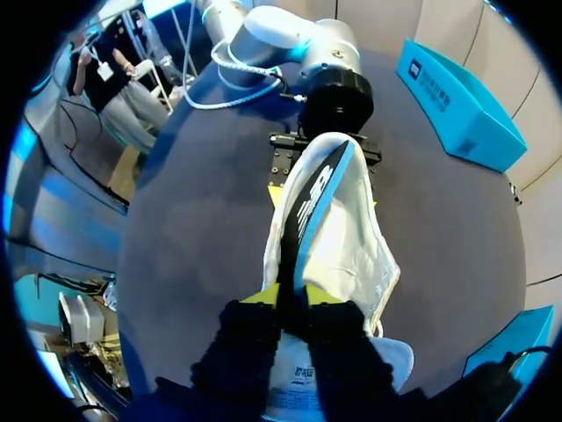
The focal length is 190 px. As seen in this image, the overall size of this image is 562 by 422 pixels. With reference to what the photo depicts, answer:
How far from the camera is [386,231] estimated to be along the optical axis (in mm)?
225

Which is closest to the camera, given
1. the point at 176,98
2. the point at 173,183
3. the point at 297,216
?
the point at 297,216

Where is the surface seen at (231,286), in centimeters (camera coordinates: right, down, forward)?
(-7.7, 8.7, 21.0)

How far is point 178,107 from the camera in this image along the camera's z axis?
13.86 inches

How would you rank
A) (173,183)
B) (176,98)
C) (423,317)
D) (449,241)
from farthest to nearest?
(176,98) → (173,183) → (449,241) → (423,317)

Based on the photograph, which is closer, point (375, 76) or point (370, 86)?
point (370, 86)

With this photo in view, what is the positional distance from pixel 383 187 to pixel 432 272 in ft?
0.484

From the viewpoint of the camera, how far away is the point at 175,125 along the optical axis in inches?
12.78

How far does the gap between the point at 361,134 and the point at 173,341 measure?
0.449 metres

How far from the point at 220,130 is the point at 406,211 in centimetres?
34.4

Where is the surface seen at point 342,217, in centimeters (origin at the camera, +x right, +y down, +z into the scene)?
(4.1, 0.1, 15.2)

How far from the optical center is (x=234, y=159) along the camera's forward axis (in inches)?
10.80

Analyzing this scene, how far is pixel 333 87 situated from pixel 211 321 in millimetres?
290

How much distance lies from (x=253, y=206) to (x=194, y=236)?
0.096 metres

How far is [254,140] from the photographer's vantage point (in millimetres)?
287

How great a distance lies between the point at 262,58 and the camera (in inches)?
8.17

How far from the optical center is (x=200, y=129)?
0.309 meters

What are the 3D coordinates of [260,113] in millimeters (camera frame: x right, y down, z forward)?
(-63, -196, 312)

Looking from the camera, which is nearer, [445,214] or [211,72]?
[445,214]

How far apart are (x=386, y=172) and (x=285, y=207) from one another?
20.3 cm

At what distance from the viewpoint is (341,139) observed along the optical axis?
12.4cm

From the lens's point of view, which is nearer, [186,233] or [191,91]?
[186,233]

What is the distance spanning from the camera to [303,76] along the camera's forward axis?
201mm
